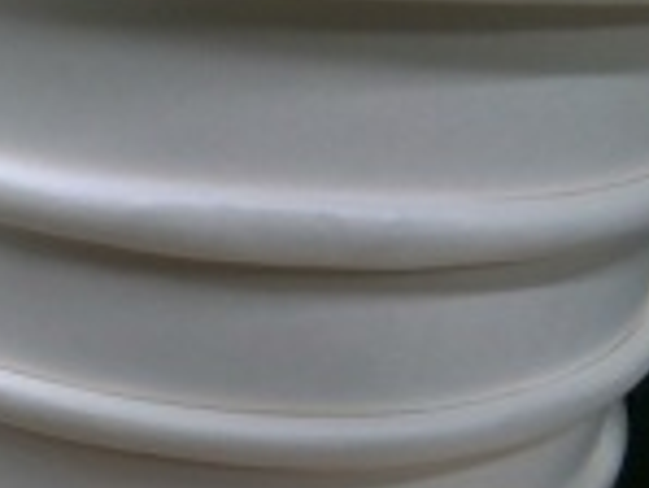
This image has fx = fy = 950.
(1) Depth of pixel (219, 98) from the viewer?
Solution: It's 4.7 centimetres away.
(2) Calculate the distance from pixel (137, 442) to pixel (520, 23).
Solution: Straight line: 3.0 centimetres.
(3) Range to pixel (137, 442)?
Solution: Looks like 5.2 centimetres.
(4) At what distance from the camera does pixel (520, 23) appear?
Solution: Estimated at 5.2 centimetres.
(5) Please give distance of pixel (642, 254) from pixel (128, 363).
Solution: My estimate is 3.6 centimetres.
